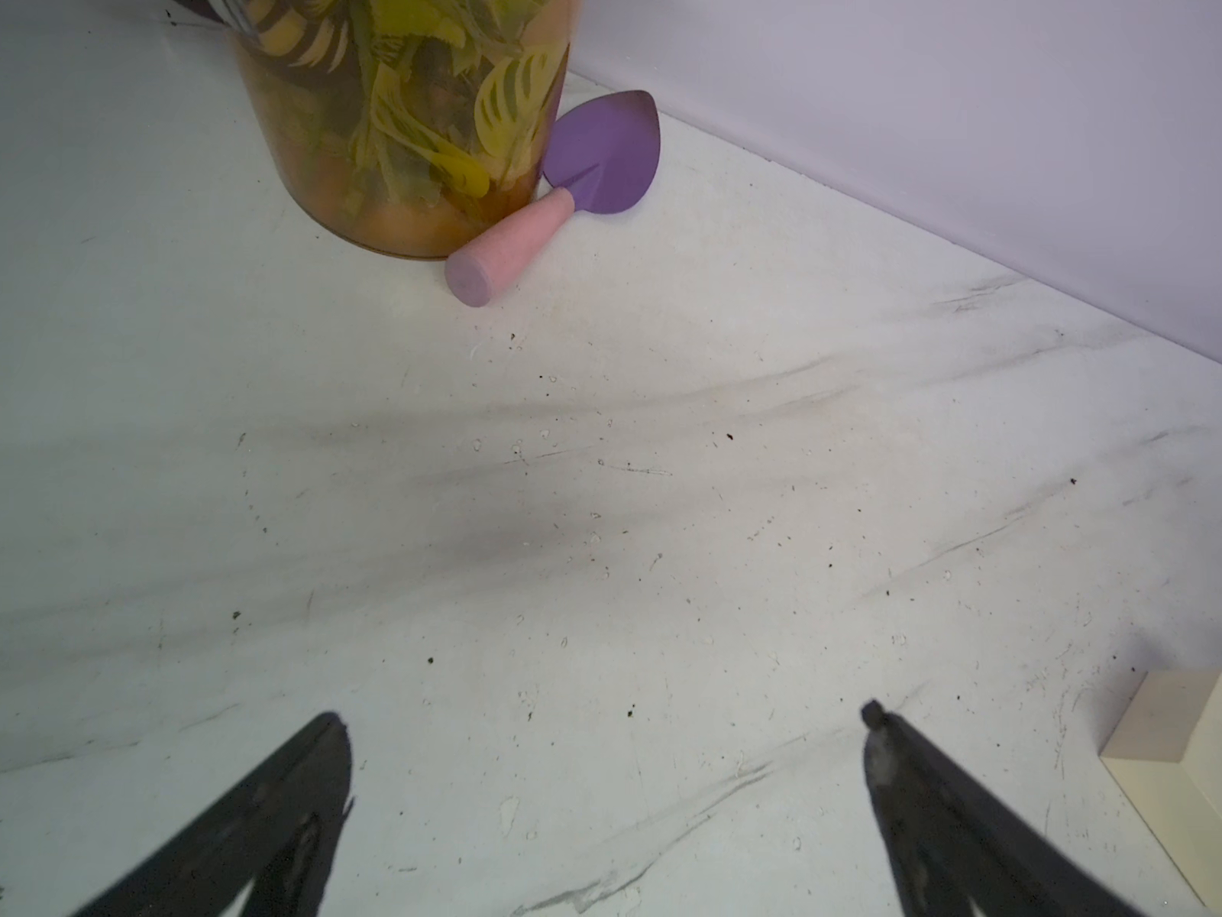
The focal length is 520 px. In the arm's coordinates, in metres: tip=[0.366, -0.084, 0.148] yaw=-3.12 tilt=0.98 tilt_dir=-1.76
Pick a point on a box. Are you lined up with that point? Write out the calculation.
Box: at (1217, 788)
Where the gripper would land, going straight down: (517, 740)
Gap right in the picture: about 0.344 m
Gap up in the picture: about -0.022 m
Picture right, in the arm's axes = (cos(yaw), sin(yaw)) = (cos(-3.12), sin(-3.12)) = (-1.000, -0.022)
Picture up, in the arm's axes = (-sin(yaw), cos(yaw)) = (0.022, -1.000)
Move = gap right * picture right + gap up * picture up = 0.344 * (-1.000, -0.022) + (-0.022) * (0.022, -1.000) = (-0.344, 0.014) m
New position = tip + move = (0.366, -0.084) + (-0.344, 0.014) = (0.022, -0.070) m
Distance to move = sqrt((-0.344)^2 + 0.014^2) = 0.344 m
Lined up (within 0.02 m)? 0.344 >= 0.02, so no
